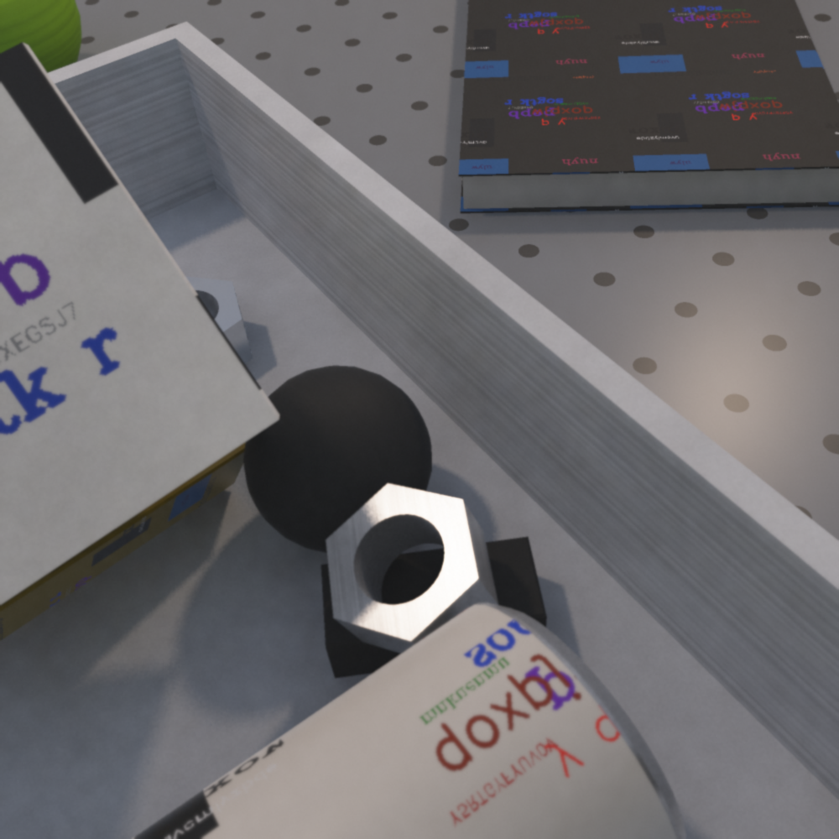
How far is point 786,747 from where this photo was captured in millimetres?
246

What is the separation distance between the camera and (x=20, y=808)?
25.0 centimetres

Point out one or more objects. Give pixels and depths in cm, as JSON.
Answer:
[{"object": "nut", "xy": [383, 543], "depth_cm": 25.5}]

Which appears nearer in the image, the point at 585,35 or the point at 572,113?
the point at 572,113

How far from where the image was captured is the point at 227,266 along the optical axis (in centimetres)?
39.3

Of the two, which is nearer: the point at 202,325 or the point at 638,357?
the point at 202,325

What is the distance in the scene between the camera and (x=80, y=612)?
28.8 centimetres

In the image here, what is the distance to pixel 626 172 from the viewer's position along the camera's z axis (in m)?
0.390

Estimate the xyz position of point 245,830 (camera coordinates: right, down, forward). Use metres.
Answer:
(-0.032, 0.076, 0.173)

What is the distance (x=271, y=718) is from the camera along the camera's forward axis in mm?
262

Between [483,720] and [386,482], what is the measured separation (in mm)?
93

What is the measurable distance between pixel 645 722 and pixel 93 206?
19.1cm

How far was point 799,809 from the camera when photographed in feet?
0.776

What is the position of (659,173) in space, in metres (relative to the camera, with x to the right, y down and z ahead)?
(0.100, -0.103, 0.391)

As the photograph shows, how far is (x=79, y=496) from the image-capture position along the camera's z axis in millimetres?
200

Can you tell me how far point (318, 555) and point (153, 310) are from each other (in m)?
0.115

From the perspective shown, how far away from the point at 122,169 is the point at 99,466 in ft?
0.768

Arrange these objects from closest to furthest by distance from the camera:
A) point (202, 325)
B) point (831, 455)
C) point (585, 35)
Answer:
point (202, 325) → point (831, 455) → point (585, 35)
